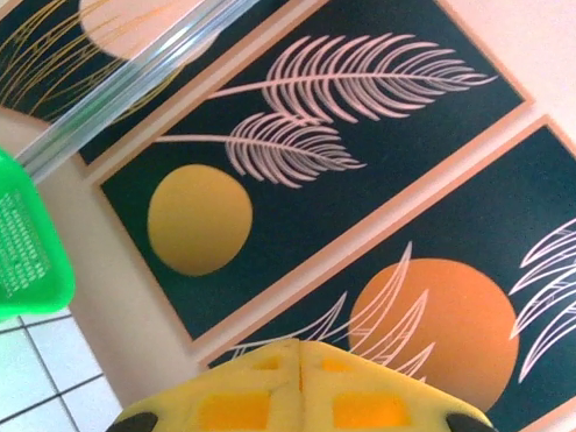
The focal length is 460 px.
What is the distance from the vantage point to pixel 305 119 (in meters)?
0.710

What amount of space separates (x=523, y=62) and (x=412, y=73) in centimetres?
15.2

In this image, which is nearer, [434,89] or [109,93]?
[434,89]

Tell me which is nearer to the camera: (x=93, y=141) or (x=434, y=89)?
(x=434, y=89)

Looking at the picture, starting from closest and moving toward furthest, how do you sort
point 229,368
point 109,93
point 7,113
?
point 229,368
point 7,113
point 109,93

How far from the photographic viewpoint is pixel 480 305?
64.2cm

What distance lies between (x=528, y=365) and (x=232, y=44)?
0.648m

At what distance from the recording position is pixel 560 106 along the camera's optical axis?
2.051 ft

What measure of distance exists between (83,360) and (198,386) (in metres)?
0.675

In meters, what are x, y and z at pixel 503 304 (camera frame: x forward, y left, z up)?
(0.635, -0.296, -0.121)

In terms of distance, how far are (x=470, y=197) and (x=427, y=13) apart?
0.925ft

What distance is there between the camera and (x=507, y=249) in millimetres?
636

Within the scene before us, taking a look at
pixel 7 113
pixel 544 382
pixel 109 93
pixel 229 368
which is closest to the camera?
pixel 229 368

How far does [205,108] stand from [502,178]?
0.465 m

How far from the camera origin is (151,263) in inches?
29.76

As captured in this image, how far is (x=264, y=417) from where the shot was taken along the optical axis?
0.231 feet

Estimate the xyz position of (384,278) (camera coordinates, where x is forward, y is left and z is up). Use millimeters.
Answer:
(672, -140, -91)

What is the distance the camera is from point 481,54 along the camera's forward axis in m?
0.653

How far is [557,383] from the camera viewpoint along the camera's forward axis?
0.617 metres

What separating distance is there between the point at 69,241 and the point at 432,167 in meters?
0.609

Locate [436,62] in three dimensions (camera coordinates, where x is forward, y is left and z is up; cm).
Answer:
(66.8, -22.0, 22.7)

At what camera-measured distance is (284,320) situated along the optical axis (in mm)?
703

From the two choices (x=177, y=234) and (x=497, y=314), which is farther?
(x=177, y=234)
